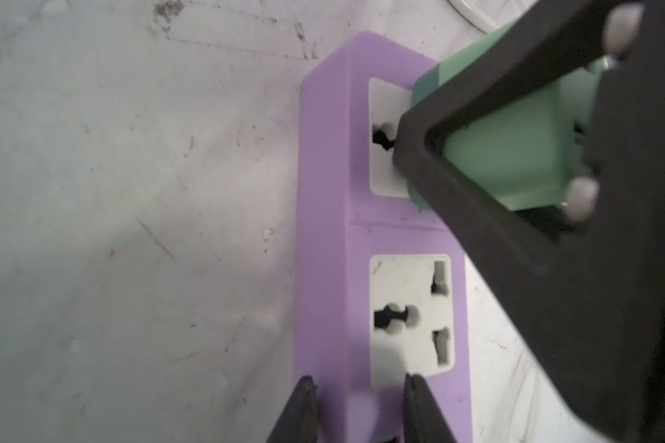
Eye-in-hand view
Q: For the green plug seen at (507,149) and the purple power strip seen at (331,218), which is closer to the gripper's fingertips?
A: purple power strip
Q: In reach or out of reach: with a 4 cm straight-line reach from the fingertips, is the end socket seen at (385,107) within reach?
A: no
